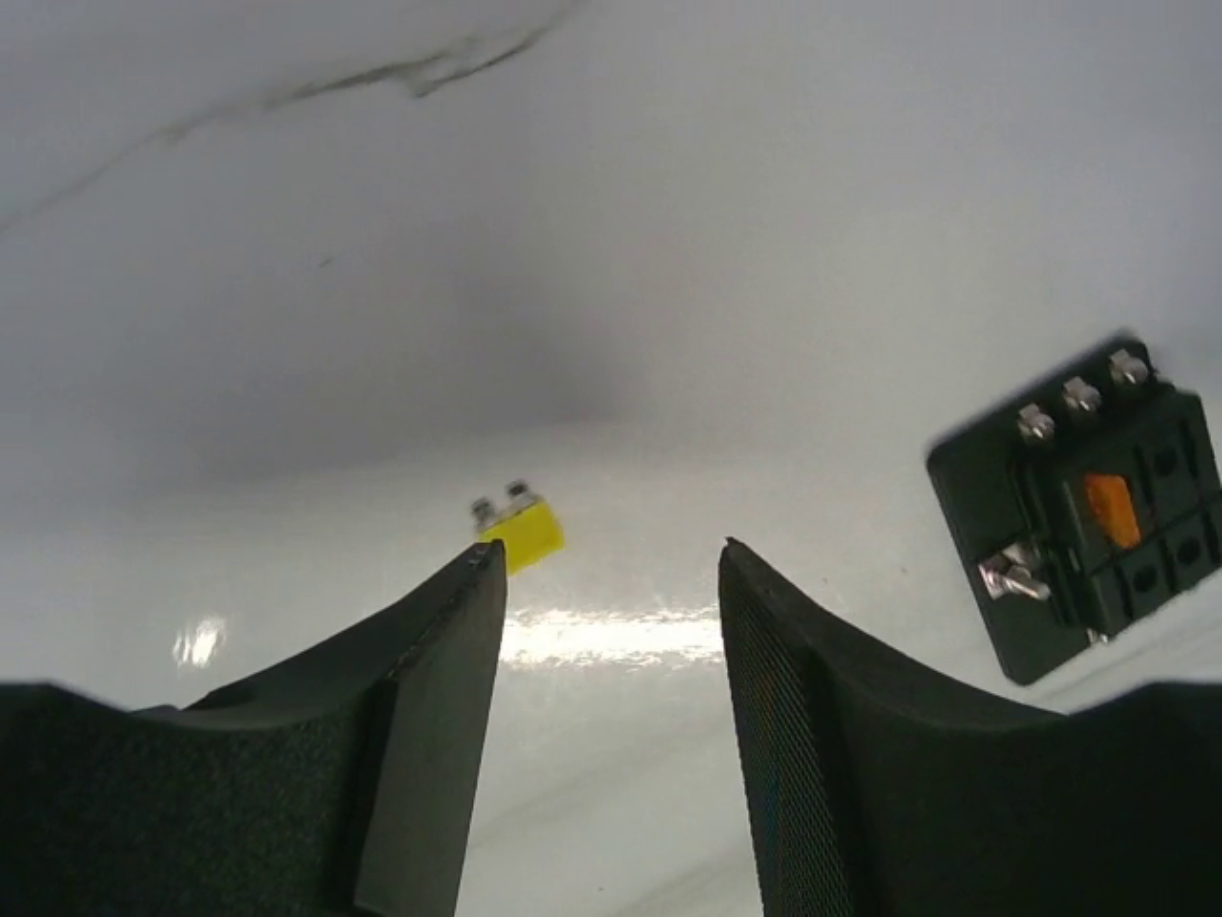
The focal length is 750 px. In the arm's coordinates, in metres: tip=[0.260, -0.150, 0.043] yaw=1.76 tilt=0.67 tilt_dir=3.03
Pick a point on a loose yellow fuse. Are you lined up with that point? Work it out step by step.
Loose yellow fuse: pixel (520, 530)
Going straight down, the gripper lands at: (551, 498)
Gap right in the picture ≈ -0.009 m
Gap up in the picture ≈ -0.008 m
Picture right, in the arm's axes = (cos(yaw), sin(yaw)) = (cos(1.76), sin(1.76)) = (-0.188, 0.982)
Picture up, in the arm's axes = (-sin(yaw), cos(yaw)) = (-0.982, -0.188)
Move = gap right × picture right + gap up × picture up = -0.009 × (-0.188, 0.982) + (-0.008) × (-0.982, -0.188) = (0.010, -0.007) m
Goal = tip + move = (0.260, -0.150) + (0.010, -0.007) = (0.270, -0.157) m
Length of the move = √(0.010² + (-0.007)²) = 0.012 m
Lined up (within 0.02 m)? 0.012 < 0.02, so yes
